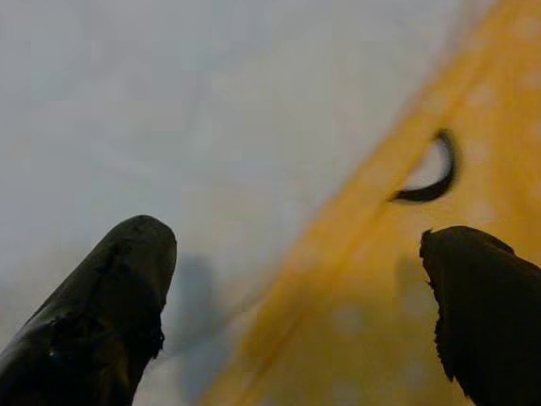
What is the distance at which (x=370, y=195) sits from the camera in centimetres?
15.0

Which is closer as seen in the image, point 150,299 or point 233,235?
point 150,299

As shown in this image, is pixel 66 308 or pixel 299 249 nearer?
pixel 66 308

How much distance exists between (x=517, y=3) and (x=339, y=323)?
16.2cm

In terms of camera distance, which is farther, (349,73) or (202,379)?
(349,73)

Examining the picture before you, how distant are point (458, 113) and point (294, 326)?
10.9cm

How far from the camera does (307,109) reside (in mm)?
168

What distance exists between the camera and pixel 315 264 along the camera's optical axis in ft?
0.472

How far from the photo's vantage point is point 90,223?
5.66 inches

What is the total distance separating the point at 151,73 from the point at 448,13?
0.151m

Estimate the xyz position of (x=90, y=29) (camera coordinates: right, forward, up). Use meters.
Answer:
(-0.081, 0.171, 0.078)

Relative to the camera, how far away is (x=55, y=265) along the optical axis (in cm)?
13.9

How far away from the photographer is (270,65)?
6.87 inches

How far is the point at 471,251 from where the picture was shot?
8.5 cm

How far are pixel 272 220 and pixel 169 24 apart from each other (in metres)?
0.105

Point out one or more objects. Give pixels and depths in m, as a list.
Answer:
- yellow hem (348, 356): 0.137 m

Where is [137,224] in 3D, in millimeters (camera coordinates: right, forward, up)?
(-32, 93, -5)

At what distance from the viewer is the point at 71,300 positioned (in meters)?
0.066
